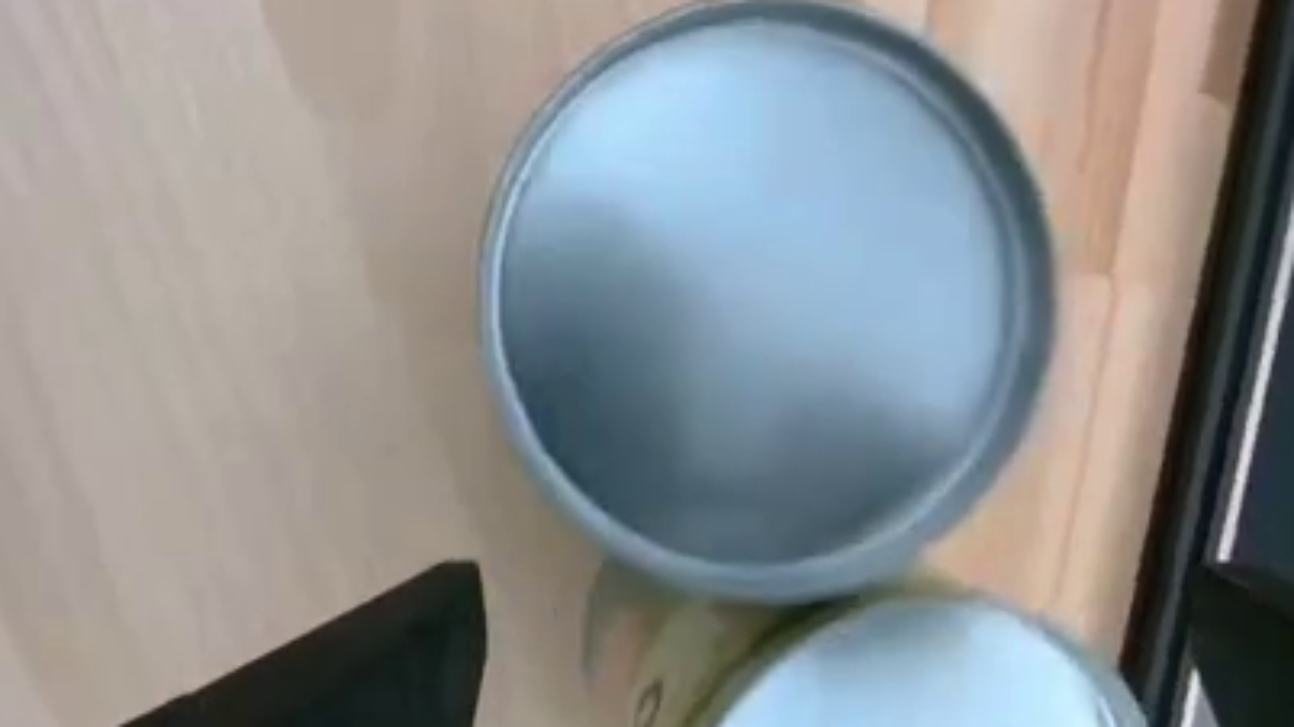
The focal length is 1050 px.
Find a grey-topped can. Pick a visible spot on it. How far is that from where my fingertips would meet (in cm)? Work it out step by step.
Where the fingertips would meet: at (858, 598), depth ≈ 10.9 cm
Grey-topped can: at (767, 323), depth ≈ 12.2 cm
Ahead = object depth - fingertip depth = 12.2 - 10.9 = 1.3 cm
Right of the fingertips ≈ -0.9 cm
Down from the fingertips ≈ -3.0 cm
Total distance = √(ahead² + right² + down²) = √(1.3² + (-0.9)² + (-3.0)²) = 3.4 cm
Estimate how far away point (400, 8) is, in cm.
19.8
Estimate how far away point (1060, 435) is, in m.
0.41
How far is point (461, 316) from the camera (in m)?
0.21
